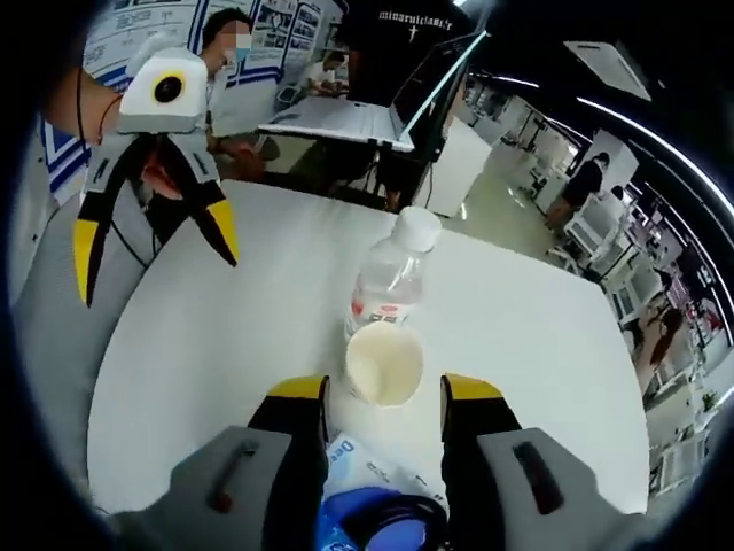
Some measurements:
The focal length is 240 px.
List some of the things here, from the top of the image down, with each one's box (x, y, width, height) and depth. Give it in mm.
1. laptop: [258, 31, 228, 121], 397 mm
2. white cabinet: [414, 118, 78, 99], 1636 mm
3. white cabinet: [536, 173, 32, 41], 2946 mm
4. clear plastic bottle: [345, 207, 97, 133], 184 mm
5. white paper cup: [345, 321, 78, 87], 192 mm

